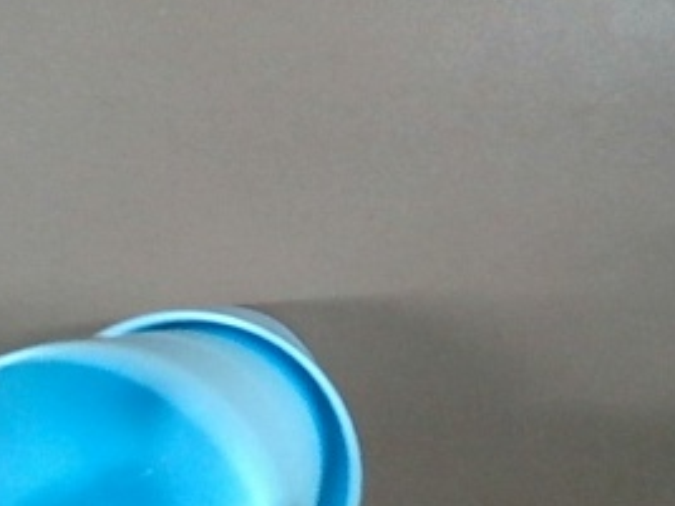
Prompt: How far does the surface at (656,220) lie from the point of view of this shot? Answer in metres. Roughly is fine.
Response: 0.30 metres

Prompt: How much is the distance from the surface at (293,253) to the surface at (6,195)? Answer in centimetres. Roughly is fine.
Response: 9 centimetres

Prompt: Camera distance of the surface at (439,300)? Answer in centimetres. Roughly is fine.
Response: 30 centimetres

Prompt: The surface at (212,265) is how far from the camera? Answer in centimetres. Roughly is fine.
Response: 30 centimetres

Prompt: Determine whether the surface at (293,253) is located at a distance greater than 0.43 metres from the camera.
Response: No

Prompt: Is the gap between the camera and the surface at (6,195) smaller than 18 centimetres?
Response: No

